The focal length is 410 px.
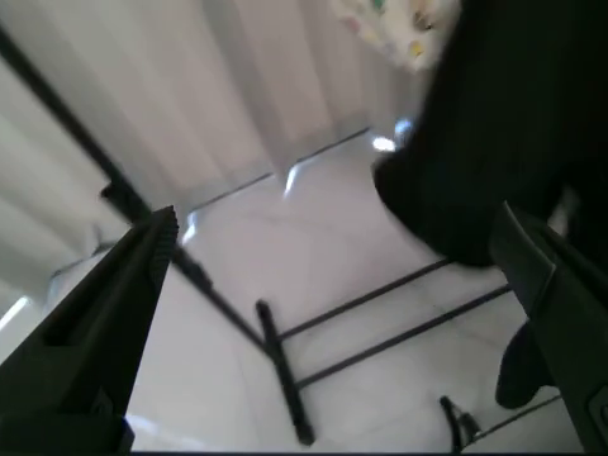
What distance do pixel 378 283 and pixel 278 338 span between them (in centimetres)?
32.6

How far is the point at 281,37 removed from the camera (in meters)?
1.144

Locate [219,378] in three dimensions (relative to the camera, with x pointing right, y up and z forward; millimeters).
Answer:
(-229, -413, 1120)

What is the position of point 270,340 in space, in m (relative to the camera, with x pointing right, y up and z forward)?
(-0.090, -0.310, 1.130)

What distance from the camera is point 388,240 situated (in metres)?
1.258

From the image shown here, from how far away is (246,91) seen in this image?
1.198 m

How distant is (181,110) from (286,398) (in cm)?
85.5

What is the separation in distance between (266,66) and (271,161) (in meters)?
0.306

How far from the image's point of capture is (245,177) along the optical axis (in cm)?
147.8

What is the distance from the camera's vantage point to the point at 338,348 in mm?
1101

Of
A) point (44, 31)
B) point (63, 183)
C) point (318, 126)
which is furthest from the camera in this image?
point (318, 126)

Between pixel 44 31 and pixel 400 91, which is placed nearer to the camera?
pixel 44 31

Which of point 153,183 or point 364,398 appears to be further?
point 153,183

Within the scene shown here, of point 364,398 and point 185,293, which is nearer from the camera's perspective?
point 364,398

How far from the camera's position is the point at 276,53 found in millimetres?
1176

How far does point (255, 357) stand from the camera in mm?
1133

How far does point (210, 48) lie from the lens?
3.579 ft

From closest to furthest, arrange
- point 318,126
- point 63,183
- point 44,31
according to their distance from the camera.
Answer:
point 44,31 → point 63,183 → point 318,126

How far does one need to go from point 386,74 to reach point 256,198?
1.961 ft

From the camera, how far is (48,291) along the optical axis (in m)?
1.423

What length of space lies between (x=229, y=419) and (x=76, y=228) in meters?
0.820

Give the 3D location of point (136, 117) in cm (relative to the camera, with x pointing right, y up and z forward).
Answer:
(-47.8, 31.7, 117.0)

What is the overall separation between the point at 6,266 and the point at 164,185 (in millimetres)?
556
